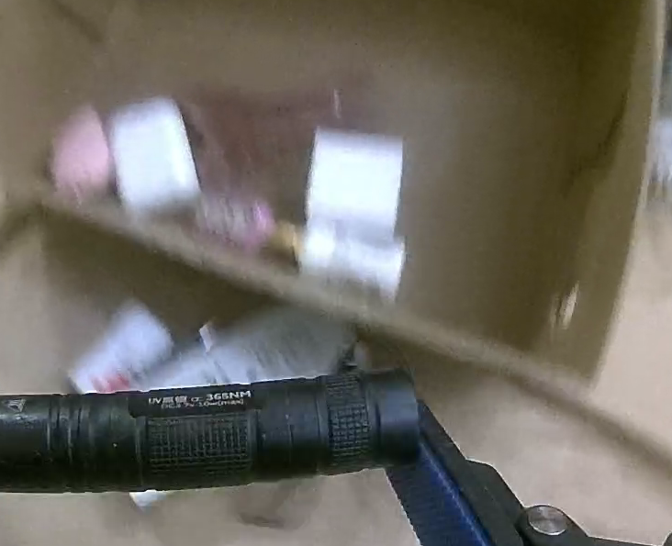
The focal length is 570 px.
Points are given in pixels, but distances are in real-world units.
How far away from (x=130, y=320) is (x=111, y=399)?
164mm

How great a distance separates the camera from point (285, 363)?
252 mm

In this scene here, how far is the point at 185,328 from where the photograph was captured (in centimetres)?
26.6

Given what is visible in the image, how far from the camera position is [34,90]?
0.26 meters

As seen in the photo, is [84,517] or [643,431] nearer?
[84,517]

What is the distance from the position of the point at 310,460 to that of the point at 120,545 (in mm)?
180

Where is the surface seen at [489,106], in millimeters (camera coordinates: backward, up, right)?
(-287, 86, 86)

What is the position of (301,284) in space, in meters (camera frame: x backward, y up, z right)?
(-0.212, -0.004, -0.013)

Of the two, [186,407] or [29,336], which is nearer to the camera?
[186,407]

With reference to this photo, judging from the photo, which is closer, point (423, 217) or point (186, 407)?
point (186, 407)

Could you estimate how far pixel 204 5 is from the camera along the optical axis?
30.1 centimetres

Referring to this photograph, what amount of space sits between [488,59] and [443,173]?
0.234 feet

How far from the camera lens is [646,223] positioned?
0.30m

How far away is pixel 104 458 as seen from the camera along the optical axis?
0.09 metres

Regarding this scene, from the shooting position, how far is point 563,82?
0.28m

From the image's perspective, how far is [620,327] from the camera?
0.912ft

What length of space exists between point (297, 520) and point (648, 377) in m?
0.20

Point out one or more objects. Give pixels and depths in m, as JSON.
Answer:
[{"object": "black flashlight", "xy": [187, 436], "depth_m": 0.096}]
